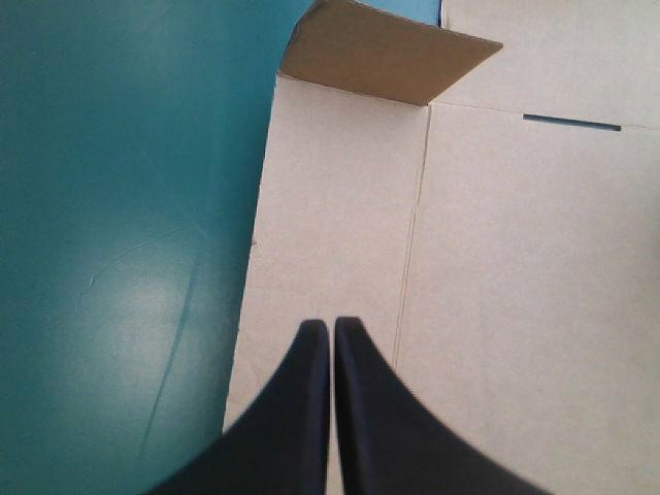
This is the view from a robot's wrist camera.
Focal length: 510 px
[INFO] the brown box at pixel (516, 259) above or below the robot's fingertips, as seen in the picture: above
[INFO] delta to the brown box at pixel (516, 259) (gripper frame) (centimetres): right by 11.6, down by 6.0, forward by 18.2
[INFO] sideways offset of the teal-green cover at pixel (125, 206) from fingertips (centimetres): left by 13.1
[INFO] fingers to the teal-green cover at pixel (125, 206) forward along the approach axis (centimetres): 21.8
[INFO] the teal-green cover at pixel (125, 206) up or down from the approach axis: down
